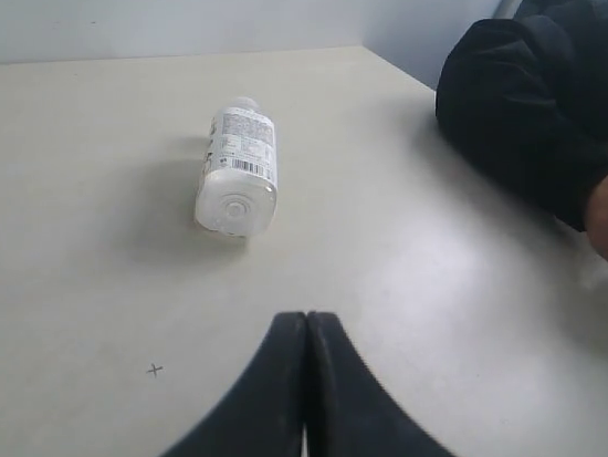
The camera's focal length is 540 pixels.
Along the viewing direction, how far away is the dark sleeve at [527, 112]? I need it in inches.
Its depth is about 24.0 in.
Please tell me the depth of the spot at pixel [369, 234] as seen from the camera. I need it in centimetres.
52.5 cm from the camera.
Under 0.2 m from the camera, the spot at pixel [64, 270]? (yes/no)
No.
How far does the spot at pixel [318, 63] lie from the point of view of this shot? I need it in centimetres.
About 85.5 cm.
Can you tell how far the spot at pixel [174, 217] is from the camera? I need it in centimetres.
Close to 45.3 cm.
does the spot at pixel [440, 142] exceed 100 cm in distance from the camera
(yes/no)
No.
